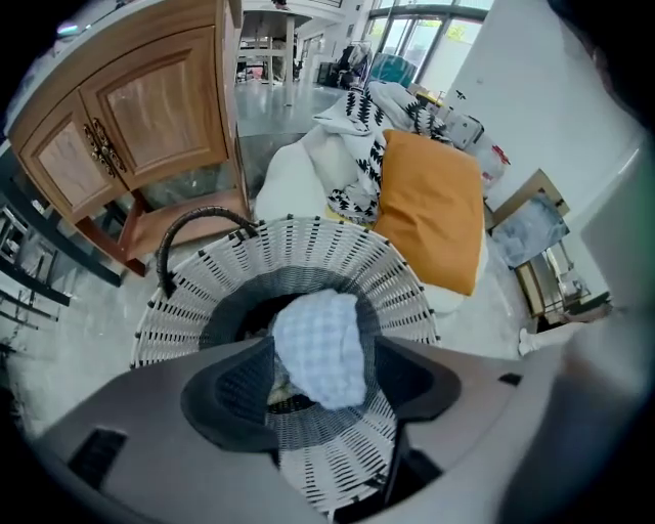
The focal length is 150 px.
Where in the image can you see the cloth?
[318, 344]

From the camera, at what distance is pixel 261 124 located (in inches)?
20.37

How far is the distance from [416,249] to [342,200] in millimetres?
336

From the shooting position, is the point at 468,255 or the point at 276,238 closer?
the point at 276,238

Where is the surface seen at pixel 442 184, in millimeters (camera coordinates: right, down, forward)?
(362, -242, 387)

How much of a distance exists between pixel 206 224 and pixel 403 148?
77.3 centimetres

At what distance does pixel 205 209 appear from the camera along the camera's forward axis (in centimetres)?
12.7

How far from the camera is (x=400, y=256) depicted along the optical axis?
238 mm

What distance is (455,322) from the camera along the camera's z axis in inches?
18.24

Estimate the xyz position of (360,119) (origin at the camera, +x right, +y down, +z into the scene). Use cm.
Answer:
(12.1, -50.6, 42.5)

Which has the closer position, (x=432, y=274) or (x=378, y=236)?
(x=378, y=236)

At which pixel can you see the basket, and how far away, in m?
(338,255), 0.293 m

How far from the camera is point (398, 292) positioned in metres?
0.26

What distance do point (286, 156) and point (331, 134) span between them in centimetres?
18.6

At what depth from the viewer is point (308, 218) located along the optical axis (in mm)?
227

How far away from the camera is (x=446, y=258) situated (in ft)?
1.28

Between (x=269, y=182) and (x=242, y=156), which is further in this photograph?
(x=242, y=156)

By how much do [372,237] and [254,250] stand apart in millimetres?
189

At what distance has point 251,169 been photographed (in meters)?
0.68
